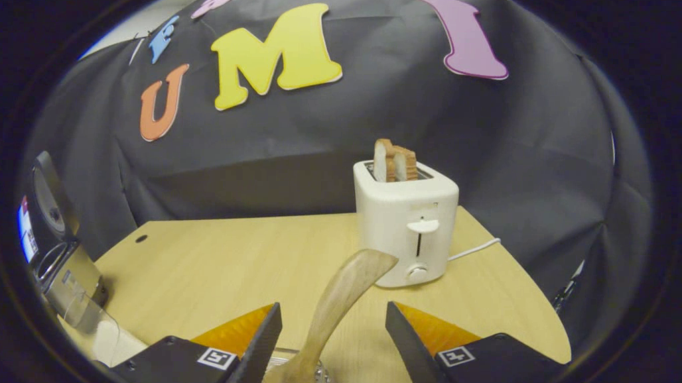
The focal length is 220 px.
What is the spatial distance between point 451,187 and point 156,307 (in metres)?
0.520

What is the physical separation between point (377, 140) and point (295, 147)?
0.207 meters

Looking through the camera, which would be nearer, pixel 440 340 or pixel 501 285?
pixel 440 340

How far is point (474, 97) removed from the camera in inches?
14.66

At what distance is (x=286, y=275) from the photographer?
1.063 feet

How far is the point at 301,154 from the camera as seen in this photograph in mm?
501

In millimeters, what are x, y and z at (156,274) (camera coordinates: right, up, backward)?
(-418, -189, -321)

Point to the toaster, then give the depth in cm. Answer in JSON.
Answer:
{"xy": [406, 220], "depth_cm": 24.8}

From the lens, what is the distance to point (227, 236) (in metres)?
0.478

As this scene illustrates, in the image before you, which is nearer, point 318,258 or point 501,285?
point 501,285

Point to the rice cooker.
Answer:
[63, 267]

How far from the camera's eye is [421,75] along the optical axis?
380 millimetres

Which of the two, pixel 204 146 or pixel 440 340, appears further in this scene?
pixel 204 146

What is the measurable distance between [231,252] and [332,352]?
327mm

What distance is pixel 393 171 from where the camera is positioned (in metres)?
0.330

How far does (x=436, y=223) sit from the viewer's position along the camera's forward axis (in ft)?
0.807

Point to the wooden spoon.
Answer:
(332, 313)

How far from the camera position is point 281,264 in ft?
1.171

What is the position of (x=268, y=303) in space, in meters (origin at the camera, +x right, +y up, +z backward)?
(-0.104, -0.178, -0.262)

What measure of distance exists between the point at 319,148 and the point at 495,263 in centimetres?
44.6
